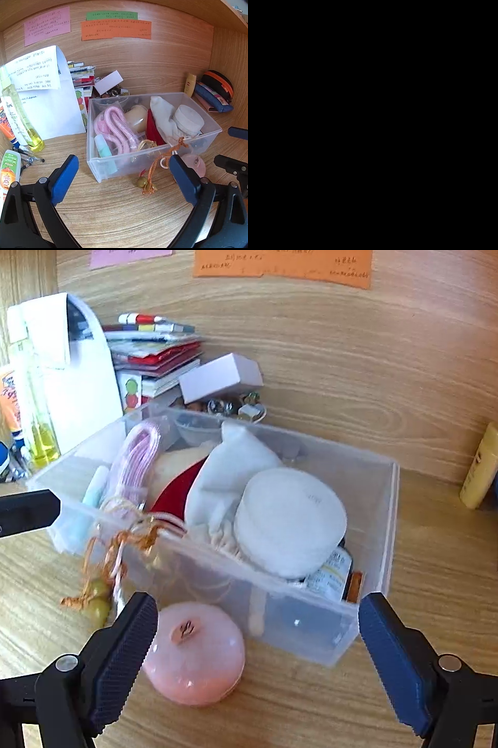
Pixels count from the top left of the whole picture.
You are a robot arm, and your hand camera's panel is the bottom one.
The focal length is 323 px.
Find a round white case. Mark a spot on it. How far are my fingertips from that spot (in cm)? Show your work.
Where the fingertips would meet: at (259, 604), depth ~ 12.9 cm
Round white case: at (293, 524), depth ~ 18.0 cm
Forward = object depth - fingertip depth = 18.0 - 12.9 = 5.1 cm
Right of the fingertips ~ 1.9 cm
Down from the fingertips ~ -3.1 cm
Distance = sqrt(forward**2 + right**2 + down**2) = sqrt(5.1**2 + 1.9**2 + (-3.1)**2) = 6.3 cm
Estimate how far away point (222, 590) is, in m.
0.177
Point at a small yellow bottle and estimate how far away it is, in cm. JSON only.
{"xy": [483, 467], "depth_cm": 28.8}
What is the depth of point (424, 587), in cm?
24.1
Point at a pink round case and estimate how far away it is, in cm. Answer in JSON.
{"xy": [199, 655], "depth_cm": 15.5}
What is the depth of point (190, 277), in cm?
31.2
